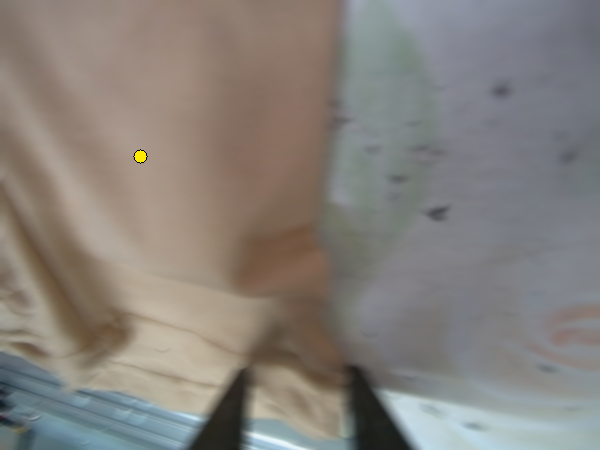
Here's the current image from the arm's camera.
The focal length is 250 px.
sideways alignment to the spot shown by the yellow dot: left by 1.5 inches
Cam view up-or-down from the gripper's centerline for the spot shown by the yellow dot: up
